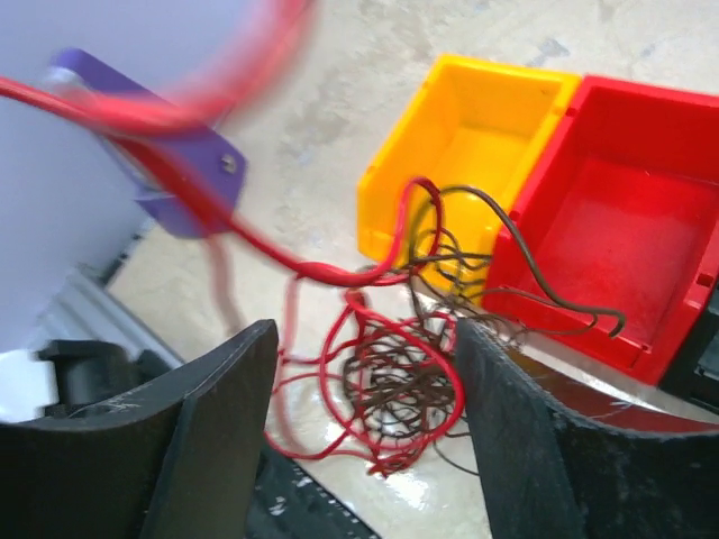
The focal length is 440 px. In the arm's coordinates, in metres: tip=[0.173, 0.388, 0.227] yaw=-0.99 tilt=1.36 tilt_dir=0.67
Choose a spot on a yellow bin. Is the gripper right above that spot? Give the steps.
Yellow bin: at (478, 124)
Going straight down, the gripper lands at: (477, 420)
Offset right in the image ≈ 0.032 m
Offset up in the image ≈ 0.265 m
Image right, in the arm's axes = (cos(yaw), sin(yaw)) = (cos(-0.99), sin(-0.99)) = (0.549, -0.836)
Image up, in the arm's axes = (-sin(yaw), cos(yaw)) = (0.836, 0.549)
Move = offset right × image right + offset up × image up = 0.032 × (0.549, -0.836) + 0.265 × (0.836, 0.549) = (0.239, 0.119) m
Target = tip + move = (0.173, 0.388) + (0.239, 0.119) = (0.412, 0.507) m
Distance to move = √(0.239² + 0.119²) = 0.267 m
Lined up (within 0.02 m)? 0.267 ≥ 0.02, so no
